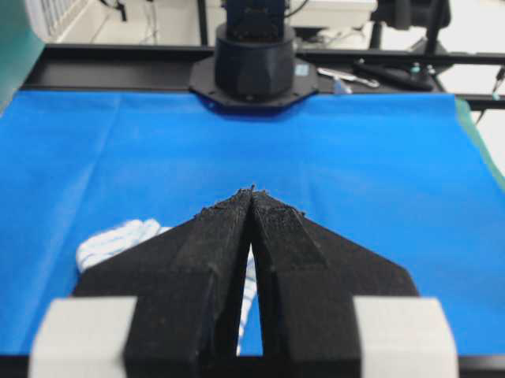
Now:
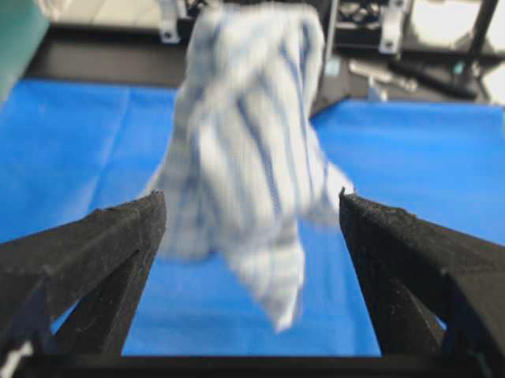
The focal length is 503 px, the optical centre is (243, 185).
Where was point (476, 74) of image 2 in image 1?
[431, 72]
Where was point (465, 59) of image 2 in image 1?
[421, 61]
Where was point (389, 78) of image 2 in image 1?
[353, 78]
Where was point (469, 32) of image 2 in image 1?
[424, 36]
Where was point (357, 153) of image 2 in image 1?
[325, 136]
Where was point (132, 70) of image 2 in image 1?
[121, 80]
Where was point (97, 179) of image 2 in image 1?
[94, 164]
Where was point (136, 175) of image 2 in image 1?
[128, 160]
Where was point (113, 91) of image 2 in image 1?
[105, 97]
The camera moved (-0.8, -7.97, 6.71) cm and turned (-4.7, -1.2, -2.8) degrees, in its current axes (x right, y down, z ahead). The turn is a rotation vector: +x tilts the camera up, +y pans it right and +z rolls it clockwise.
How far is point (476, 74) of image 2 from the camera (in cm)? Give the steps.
Match in image 1: (431, 72)
Lens distortion: small
With the camera's turn undone = (431, 72) rotated by (4.7, 1.2, 2.8) degrees = (454, 37)
Disparity in y = 37 − 74 = -37 px
Pixels from centre = 37 − 185 = -148 px
Depth = (focal length × move down − pixels from centre × move ahead) / disparity = (503 × (-7.97) − (-148) × 6.71) / (-37) = (-4008.91 − (-993.08)) / (-37) = -3015.83 / (-37) = 81.5 cm
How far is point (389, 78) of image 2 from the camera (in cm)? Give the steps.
Match in image 1: (353, 78)
Lens distortion: small
With the camera's turn undone = (353, 78) rotated by (4.7, 1.2, 2.8) degrees = (373, 39)
Disparity in y = 39 − 78 = -39 px
Pixels from centre = 39 − 185 = -146 px
Depth = (focal length × move down − pixels from centre × move ahead) / disparity = (503 × (-7.97) − (-146) × 6.71) / (-39) = (-4008.91 − (-979.66)) / (-39) = -3029.25 / (-39) = 77.7 cm
